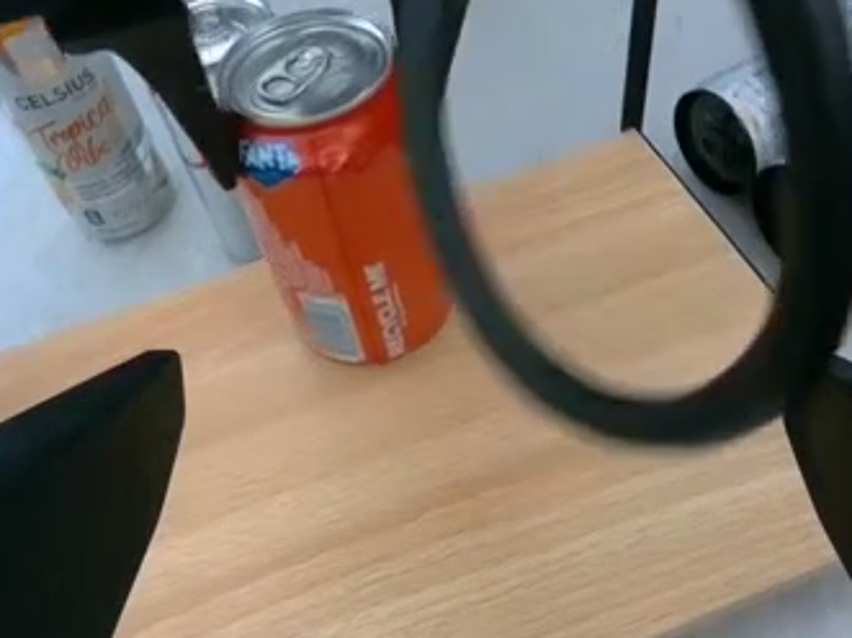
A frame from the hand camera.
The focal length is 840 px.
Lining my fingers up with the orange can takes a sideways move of 3 cm to the left.
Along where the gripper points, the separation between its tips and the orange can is 14 cm.
